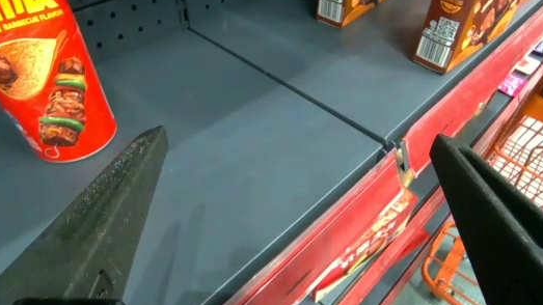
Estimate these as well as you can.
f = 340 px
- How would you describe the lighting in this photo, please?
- Bright enough, with soft shadows.
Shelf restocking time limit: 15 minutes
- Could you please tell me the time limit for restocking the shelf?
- The time limit for restocking the shelf is 15 minutes.
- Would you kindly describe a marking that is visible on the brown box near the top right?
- It has a black-and-white barcode printed on it.
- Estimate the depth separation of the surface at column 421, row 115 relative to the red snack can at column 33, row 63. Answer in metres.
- The surface at column 421, row 115 sits 0.101 m further back.
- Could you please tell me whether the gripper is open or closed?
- The gripper is open.
